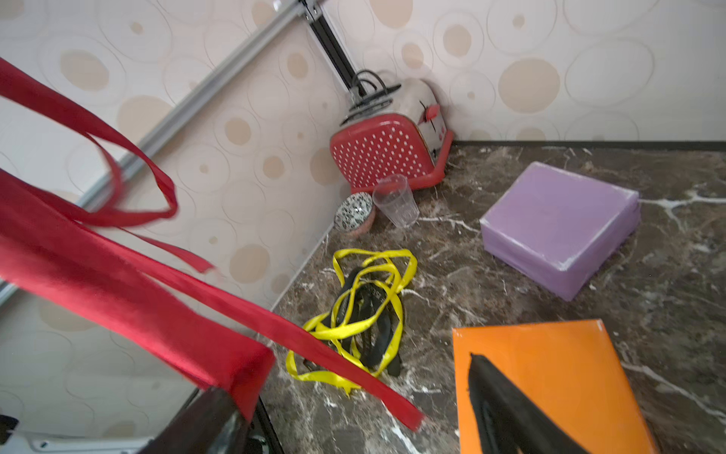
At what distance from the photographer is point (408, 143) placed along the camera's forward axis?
53.6cm

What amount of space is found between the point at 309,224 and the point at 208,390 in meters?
0.710

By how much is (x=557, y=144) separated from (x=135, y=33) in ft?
2.694

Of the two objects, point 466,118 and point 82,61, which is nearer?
point 82,61

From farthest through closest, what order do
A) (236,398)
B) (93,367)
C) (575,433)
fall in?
(93,367) > (575,433) > (236,398)

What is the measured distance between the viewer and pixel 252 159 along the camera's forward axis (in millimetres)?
634

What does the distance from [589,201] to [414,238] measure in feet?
0.960

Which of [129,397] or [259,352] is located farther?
[129,397]

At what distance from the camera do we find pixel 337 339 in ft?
1.560

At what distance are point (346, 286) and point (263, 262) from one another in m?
0.290

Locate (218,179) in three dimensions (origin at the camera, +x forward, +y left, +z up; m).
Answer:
(0.595, 0.335, 0.100)

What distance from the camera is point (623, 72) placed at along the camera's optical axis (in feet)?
1.265

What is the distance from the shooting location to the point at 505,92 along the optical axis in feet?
1.695

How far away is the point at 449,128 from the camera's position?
2.210 ft

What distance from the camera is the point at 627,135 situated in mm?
439

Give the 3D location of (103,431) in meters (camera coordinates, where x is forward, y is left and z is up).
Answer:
(0.561, 0.571, -0.425)

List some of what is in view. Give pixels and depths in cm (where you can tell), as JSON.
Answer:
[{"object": "orange box", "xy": [550, 377], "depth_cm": 22.9}, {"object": "red ribbon", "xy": [117, 286]}]

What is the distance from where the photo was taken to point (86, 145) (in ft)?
1.486
